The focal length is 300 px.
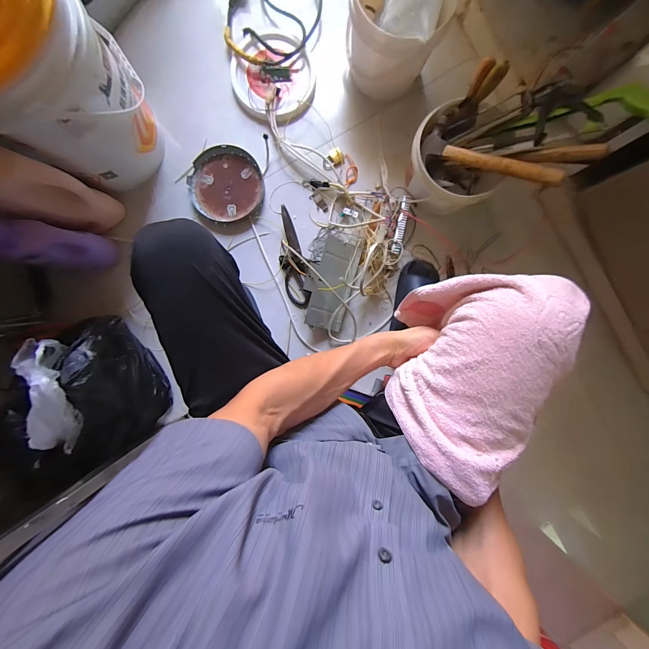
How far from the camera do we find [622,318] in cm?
76.9

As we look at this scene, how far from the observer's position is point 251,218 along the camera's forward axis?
0.83 metres

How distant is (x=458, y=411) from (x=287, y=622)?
0.967 ft

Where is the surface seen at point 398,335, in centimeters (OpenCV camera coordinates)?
(11.9, 1.7, 48.8)

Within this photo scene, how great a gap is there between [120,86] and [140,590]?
2.805ft

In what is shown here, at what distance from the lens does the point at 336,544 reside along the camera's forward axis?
214 millimetres

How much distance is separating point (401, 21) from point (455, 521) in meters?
0.94

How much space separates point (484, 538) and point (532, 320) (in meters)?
0.30

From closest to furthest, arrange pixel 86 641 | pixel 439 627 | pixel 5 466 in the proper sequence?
pixel 86 641 < pixel 439 627 < pixel 5 466

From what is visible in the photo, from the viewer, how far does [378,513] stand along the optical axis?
0.30 m

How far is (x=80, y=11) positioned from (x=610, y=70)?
3.265 feet

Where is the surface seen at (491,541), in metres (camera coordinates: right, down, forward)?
(0.224, 0.291, 0.409)

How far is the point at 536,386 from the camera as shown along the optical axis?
348 mm

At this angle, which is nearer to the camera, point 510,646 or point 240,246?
point 510,646

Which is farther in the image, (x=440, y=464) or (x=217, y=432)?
(x=440, y=464)

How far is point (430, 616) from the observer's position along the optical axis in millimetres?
202

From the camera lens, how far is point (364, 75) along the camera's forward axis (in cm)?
77.7

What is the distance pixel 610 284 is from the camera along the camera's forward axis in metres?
0.76

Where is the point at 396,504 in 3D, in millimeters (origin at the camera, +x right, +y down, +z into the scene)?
(75, 189, 321)

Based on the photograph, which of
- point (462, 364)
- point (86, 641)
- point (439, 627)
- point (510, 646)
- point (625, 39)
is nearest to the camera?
point (86, 641)

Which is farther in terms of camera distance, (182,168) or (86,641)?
(182,168)

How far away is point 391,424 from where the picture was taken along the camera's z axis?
45.2 cm

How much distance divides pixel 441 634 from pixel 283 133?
3.137 feet
